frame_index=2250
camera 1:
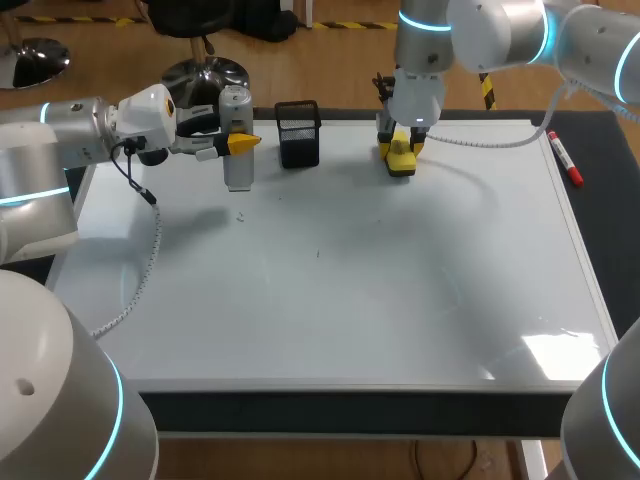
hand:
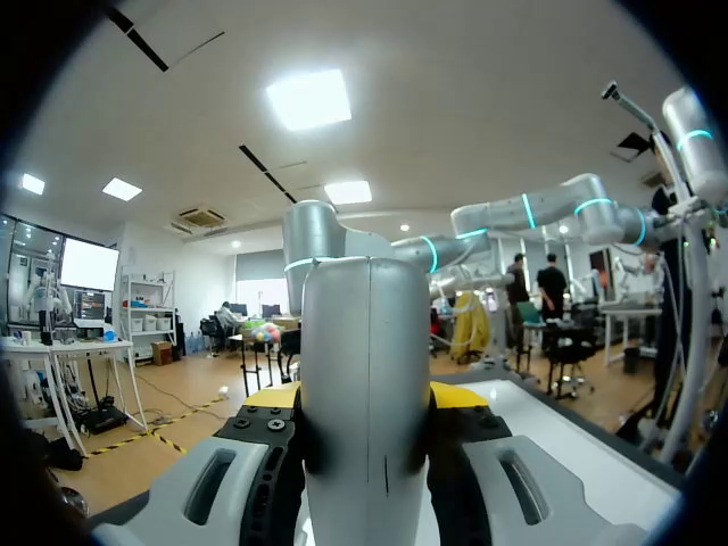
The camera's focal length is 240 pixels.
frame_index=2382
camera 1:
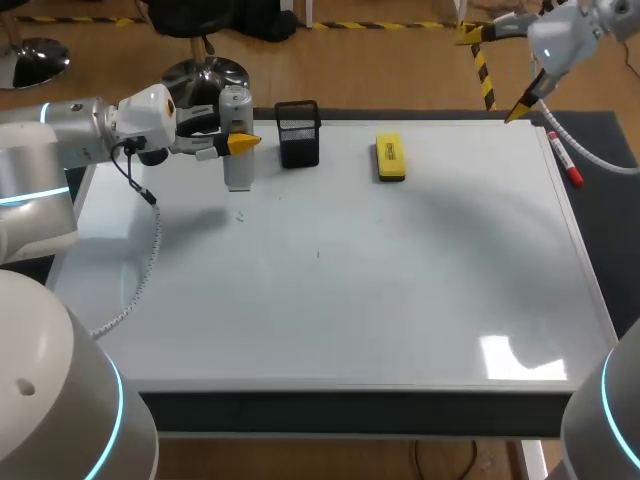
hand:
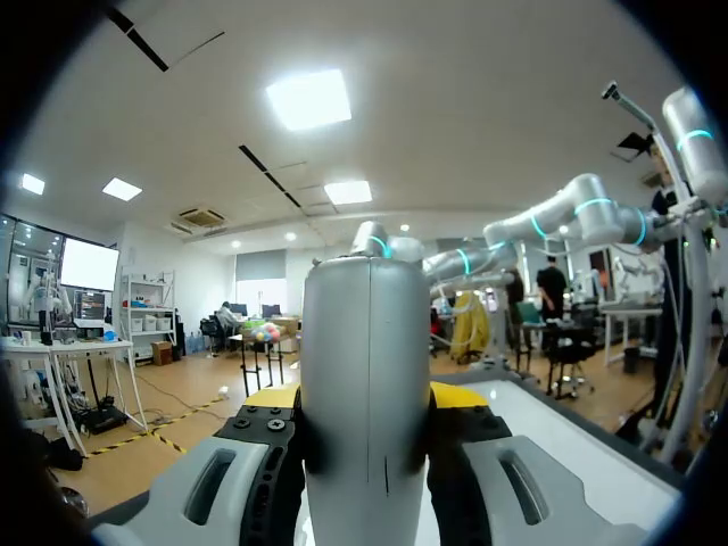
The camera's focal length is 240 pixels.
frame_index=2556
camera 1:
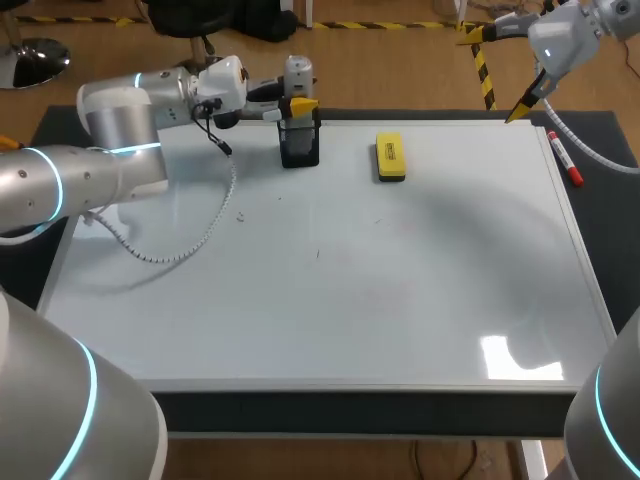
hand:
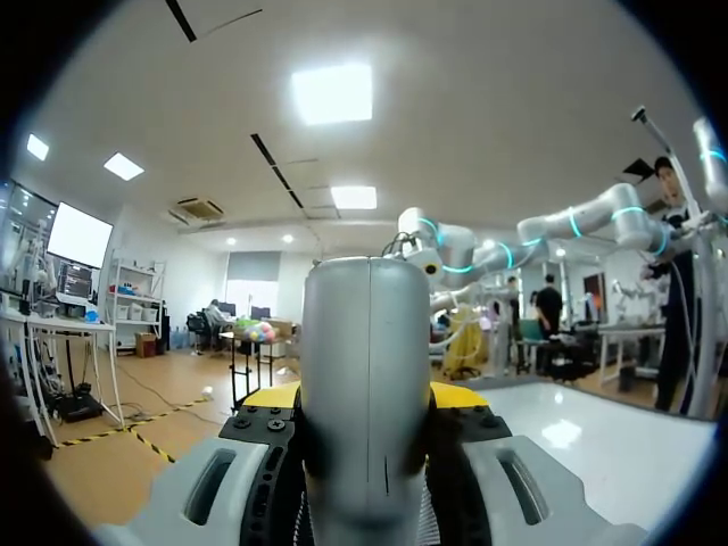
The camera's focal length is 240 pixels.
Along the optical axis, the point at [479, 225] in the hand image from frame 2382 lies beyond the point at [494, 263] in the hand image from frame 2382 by 12.8 feet.
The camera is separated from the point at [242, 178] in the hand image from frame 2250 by 8.2 feet.
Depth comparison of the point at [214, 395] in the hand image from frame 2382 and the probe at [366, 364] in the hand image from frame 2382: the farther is the point at [214, 395] in the hand image from frame 2382.
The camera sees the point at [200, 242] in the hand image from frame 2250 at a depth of 13.9 feet.
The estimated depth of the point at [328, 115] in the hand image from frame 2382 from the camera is 5.4 feet.
